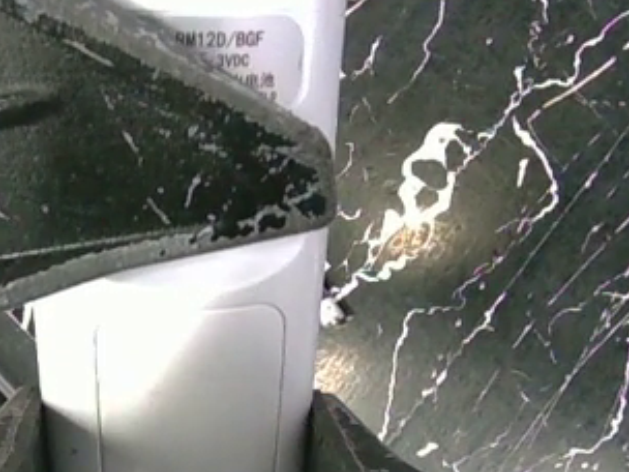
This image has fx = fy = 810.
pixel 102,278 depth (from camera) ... 10.7 cm
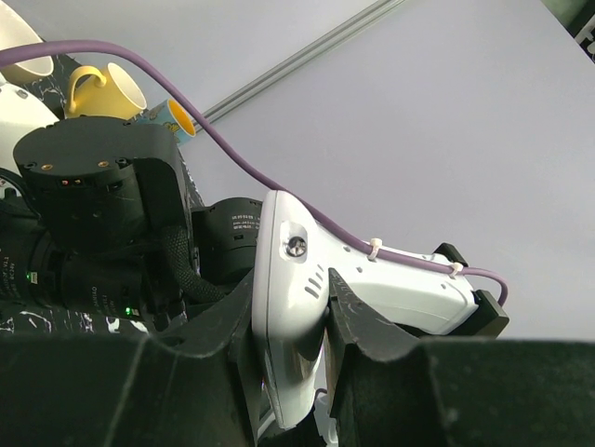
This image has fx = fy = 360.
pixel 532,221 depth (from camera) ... 79.5 cm
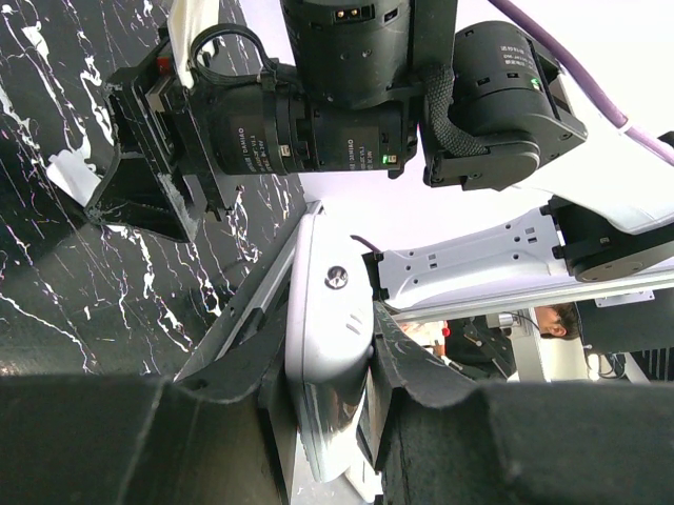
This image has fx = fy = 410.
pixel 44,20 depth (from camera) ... 27.5 cm
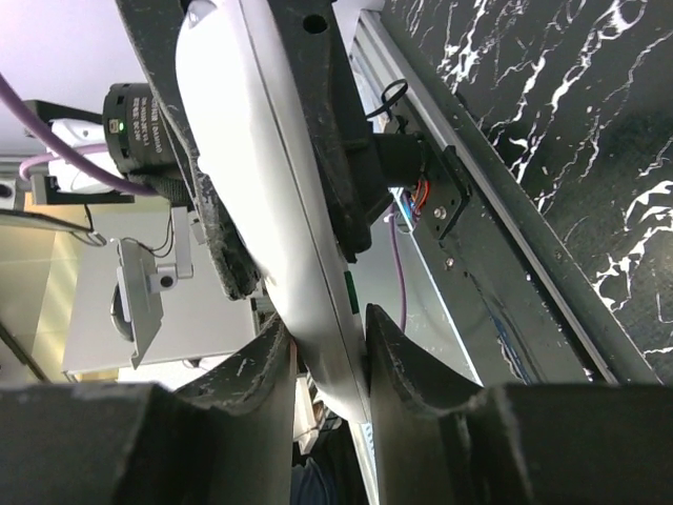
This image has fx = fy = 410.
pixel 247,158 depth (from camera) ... 7.0 cm
